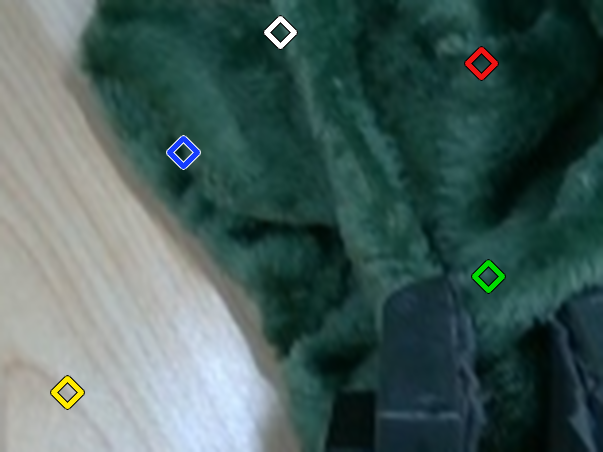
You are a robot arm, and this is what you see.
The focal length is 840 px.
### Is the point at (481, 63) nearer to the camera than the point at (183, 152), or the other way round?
the point at (481, 63)

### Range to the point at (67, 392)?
170mm

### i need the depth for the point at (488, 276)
99mm

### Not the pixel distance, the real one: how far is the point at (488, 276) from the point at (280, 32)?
99mm

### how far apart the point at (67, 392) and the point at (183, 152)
53mm

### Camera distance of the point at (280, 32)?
183mm

